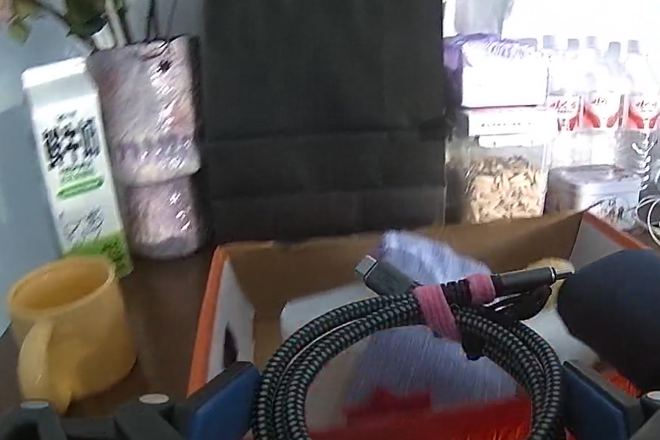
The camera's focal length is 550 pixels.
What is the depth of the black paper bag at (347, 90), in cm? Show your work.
True size ≈ 25.3 cm
Opposite edges: (202, 95), (445, 87)
Size in pixels = √((445 - 202)² + (95 - 87)²) = 243 px
Distance from the camera = focal length · true size / size in pixels = 550 · 25.3 / 243 = 57.3 cm
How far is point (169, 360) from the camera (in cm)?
40.0
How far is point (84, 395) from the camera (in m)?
0.347
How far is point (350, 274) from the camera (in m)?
0.460
